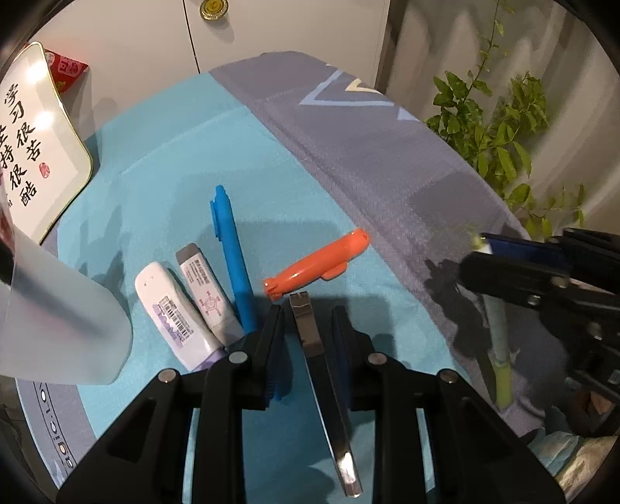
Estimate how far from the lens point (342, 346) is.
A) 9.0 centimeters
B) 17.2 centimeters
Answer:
A
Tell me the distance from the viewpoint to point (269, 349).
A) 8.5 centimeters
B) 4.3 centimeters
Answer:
A
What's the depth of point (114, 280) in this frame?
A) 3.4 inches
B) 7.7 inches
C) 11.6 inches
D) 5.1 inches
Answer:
D
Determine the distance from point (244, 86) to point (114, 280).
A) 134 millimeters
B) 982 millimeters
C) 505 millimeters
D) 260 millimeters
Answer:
D
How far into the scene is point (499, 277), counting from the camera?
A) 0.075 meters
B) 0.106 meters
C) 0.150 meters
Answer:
A
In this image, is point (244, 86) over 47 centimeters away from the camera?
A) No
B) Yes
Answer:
A
